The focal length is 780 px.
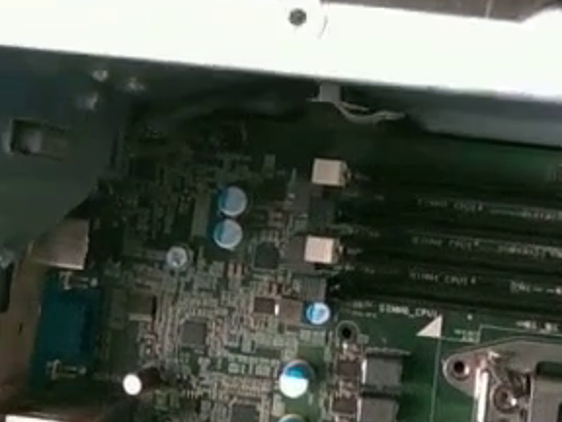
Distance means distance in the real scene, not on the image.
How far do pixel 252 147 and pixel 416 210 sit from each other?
0.050 m

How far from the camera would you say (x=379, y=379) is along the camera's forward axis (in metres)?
0.211

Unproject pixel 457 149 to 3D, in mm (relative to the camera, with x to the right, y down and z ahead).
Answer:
(50, -17, 213)

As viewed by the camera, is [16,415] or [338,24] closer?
[338,24]

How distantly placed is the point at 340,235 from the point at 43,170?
0.087 m

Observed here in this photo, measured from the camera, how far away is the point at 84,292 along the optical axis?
0.227m

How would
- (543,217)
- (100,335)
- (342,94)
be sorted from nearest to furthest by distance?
(342,94)
(543,217)
(100,335)

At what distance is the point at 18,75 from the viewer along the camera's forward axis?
0.132 meters

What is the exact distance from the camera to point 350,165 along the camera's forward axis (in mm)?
218

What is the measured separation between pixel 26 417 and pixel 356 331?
86 millimetres

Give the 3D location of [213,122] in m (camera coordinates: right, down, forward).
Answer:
(-0.019, -0.026, 0.223)

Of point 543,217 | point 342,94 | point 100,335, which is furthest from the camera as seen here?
point 100,335

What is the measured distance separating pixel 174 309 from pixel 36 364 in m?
0.039

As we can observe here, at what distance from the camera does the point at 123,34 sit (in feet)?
0.236

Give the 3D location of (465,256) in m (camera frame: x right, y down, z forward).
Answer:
(0.051, 0.013, 0.212)

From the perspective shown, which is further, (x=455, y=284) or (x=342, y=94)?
(x=455, y=284)

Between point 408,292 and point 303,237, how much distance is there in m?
0.034

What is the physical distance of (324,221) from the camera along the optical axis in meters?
0.202

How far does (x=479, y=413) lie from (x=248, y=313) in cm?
6.9

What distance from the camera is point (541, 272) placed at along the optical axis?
8.20 inches

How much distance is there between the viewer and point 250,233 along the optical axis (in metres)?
0.222

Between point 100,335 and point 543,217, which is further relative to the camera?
point 100,335

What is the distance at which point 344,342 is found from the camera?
0.718 ft
